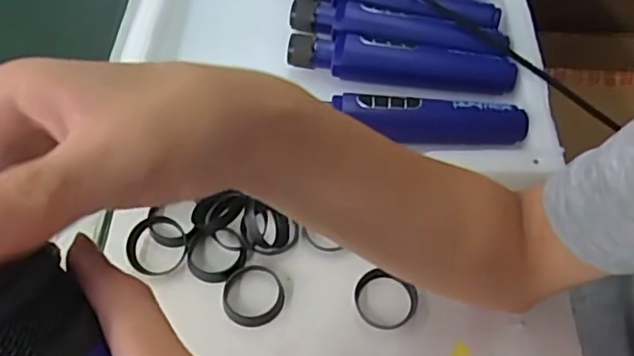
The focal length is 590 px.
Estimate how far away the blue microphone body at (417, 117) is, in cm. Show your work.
Endpoints: (331, 103), (528, 117)
True span ≈ 15.4 cm
Span in the image = √((528 - 331)² + (117 - 103)²) = 197 px
Distance from the camera = focal length × true span / span in the image = 590 × 15.4 / 197 = 46.1 cm
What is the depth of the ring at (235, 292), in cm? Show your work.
Endpoints: (254, 264), (254, 328)
True span ≈ 4.6 cm
Span in the image = 328 - 264 = 64 px
Distance from the camera = focal length × true span / span in the image = 590 × 4.6 / 64 = 42.4 cm
